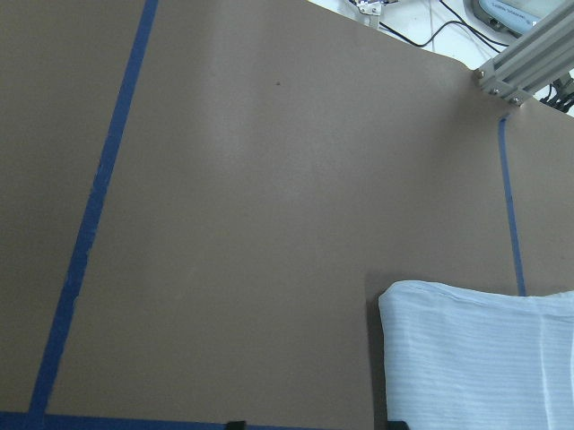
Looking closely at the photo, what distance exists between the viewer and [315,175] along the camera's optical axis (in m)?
0.363

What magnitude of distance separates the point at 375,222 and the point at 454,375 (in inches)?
5.65

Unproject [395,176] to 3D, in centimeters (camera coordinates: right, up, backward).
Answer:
(10.3, 3.9, -39.9)

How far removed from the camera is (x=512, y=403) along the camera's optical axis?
1.194 ft

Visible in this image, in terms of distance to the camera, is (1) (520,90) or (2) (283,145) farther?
(1) (520,90)

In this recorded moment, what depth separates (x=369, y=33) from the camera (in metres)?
0.453

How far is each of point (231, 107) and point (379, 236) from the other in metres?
0.170

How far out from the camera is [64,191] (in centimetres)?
27.6

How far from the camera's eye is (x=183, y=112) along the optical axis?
13.01 inches

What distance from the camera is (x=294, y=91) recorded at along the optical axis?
38.3 cm

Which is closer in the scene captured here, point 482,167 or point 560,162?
point 482,167

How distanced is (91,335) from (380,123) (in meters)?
0.313

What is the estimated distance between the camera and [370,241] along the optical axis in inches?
14.30

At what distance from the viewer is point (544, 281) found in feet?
1.432

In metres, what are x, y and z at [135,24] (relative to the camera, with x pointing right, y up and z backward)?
(-0.124, 0.158, -0.340)

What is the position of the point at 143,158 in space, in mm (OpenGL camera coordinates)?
(-105, 44, -305)

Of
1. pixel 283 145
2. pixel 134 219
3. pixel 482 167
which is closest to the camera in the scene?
pixel 134 219

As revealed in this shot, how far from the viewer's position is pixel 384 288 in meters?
0.354

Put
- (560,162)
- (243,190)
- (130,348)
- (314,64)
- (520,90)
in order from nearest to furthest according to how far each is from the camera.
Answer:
(130,348), (243,190), (314,64), (520,90), (560,162)

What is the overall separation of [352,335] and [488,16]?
67.8cm

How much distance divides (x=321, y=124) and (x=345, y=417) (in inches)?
9.62

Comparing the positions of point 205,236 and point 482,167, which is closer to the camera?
point 205,236
